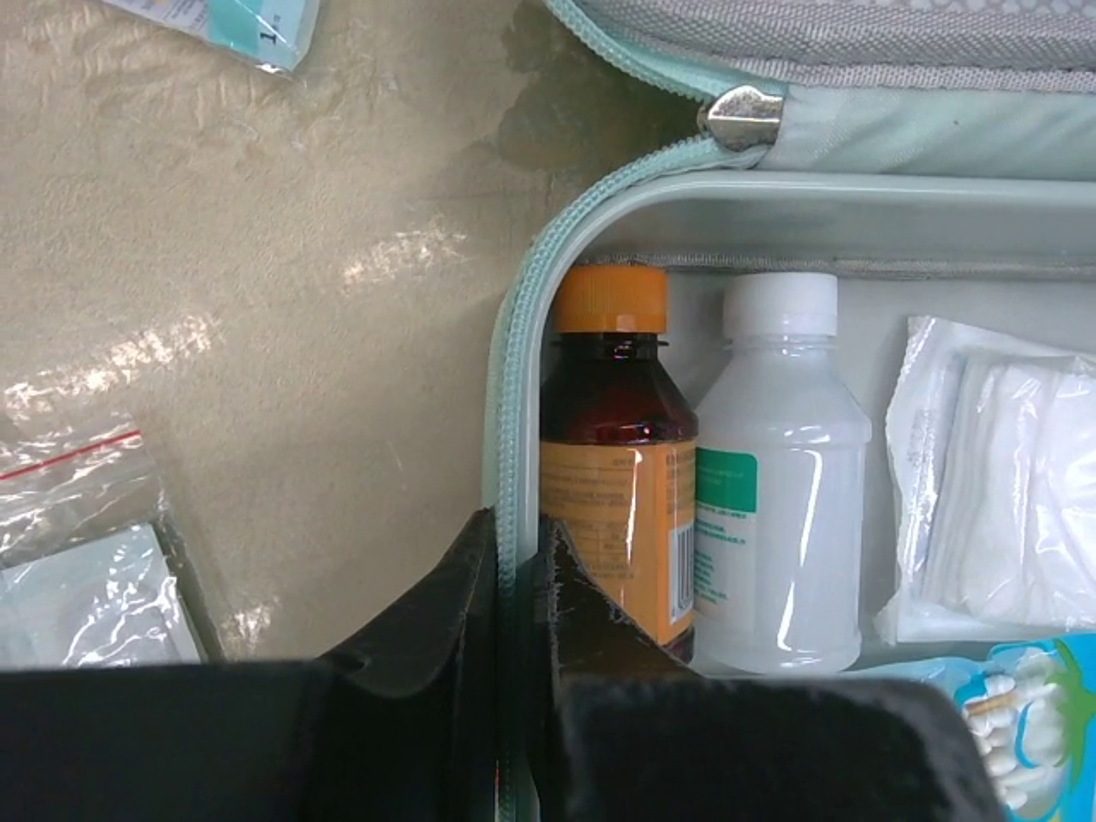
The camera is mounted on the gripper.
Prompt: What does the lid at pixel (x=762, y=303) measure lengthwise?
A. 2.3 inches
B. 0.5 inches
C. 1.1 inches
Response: C

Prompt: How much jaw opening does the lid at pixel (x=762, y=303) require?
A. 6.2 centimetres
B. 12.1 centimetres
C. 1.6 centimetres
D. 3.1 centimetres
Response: C

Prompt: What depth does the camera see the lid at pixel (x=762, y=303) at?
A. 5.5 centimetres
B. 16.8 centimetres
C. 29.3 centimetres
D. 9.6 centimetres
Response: B

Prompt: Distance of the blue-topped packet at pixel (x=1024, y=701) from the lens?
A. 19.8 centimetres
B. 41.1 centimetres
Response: A

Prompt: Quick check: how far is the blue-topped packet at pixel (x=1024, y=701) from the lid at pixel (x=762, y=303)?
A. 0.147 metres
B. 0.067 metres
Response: A

